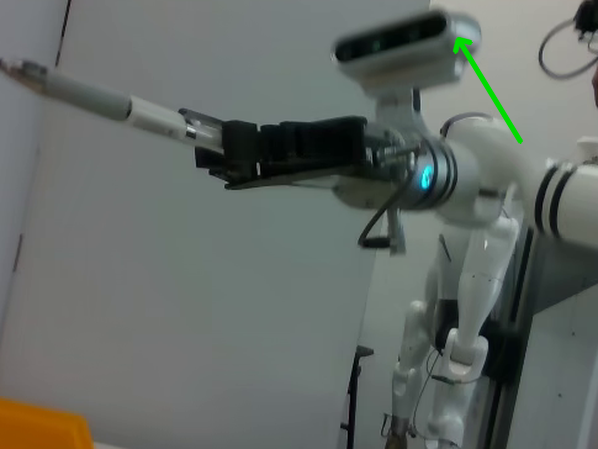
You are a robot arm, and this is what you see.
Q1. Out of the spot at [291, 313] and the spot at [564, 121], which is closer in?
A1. spot at [291, 313]

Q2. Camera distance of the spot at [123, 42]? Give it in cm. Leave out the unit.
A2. 83

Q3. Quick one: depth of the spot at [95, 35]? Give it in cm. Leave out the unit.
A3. 83

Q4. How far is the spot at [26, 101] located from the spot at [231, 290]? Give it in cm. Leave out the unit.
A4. 30

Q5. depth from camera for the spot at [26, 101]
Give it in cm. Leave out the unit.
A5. 79

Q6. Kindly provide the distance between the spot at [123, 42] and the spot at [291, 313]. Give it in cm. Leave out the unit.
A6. 35

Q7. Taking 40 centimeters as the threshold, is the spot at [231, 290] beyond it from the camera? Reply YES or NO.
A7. YES

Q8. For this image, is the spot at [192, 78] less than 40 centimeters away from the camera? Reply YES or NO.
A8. NO

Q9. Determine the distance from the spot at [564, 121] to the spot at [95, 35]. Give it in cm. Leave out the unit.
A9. 210

